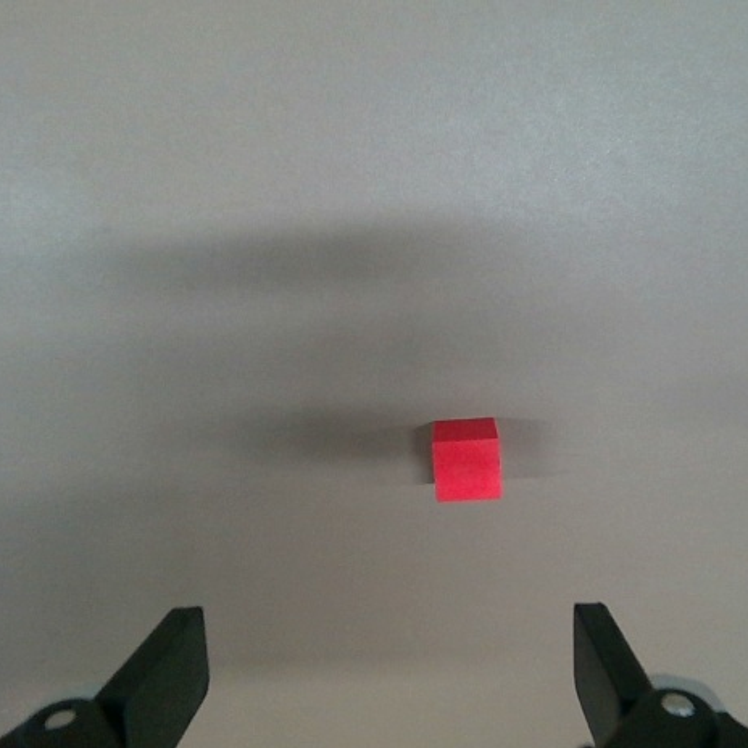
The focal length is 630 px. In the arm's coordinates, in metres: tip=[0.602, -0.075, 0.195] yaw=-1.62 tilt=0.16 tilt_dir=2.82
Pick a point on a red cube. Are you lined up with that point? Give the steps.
Red cube: at (466, 444)
Going straight down, the gripper lands at: (425, 399)
Error right in the picture ~ 0.023 m
Error up in the picture ~ -0.015 m
Picture right, in the arm's axes = (cos(yaw), sin(yaw)) = (cos(-1.62), sin(-1.62)) = (-0.049, -0.999)
Picture up, in the arm's axes = (-sin(yaw), cos(yaw)) = (0.999, -0.049)
Move = error right * picture right + error up * picture up = 0.023 * (-0.049, -0.999) + (-0.015) * (0.999, -0.049) = (-0.016, -0.022) m
Goal = tip + move = (0.602, -0.075) + (-0.016, -0.022) = (0.586, -0.097) m
Distance to move = sqrt((-0.016)**2 + (-0.022)**2) = 0.027 m
Lined up (within 0.02 m)? 0.027 >= 0.02, so no
